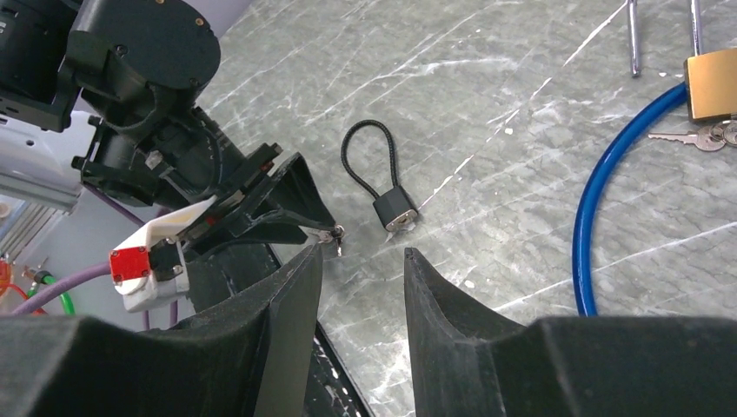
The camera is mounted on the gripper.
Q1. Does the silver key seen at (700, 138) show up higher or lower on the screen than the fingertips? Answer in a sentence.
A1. In the picture, the silver key seen at (700, 138) appears higher than the fingertips.

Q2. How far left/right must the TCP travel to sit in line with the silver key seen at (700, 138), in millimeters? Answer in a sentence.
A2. The sideways correction needed to align the end effector with the silver key seen at (700, 138) is 241 millimeters to the right.

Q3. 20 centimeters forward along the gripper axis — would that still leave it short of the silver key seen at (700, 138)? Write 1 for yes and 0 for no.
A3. 0

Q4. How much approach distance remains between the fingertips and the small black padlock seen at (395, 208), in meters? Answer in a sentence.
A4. The fingertips would come level with the small black padlock seen at (395, 208) after a forward move of 0.141 meters.

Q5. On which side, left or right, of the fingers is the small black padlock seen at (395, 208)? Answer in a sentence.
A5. Relative to my fingers, the small black padlock seen at (395, 208) is on my right.

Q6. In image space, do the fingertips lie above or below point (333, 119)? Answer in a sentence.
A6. The fingertips appear below point (333, 119) in the picture.

